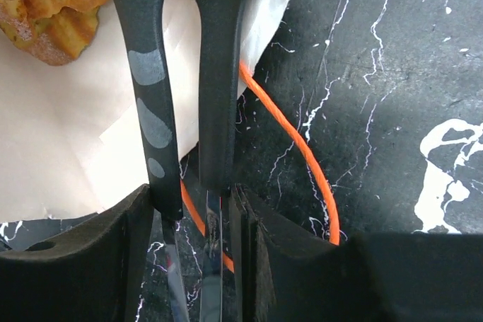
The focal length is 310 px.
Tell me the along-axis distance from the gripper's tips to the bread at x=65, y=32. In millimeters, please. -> 119mm from the fingertips.
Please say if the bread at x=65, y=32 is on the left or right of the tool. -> That's left.
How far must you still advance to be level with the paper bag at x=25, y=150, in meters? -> Close to 0.032m.
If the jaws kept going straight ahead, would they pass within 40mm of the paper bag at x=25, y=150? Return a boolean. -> False
